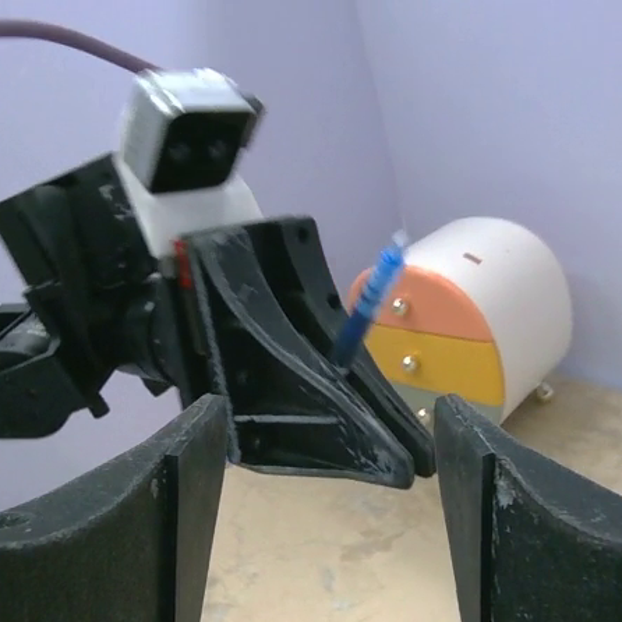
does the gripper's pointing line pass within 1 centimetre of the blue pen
No.

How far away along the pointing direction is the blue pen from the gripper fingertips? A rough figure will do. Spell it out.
Six centimetres.

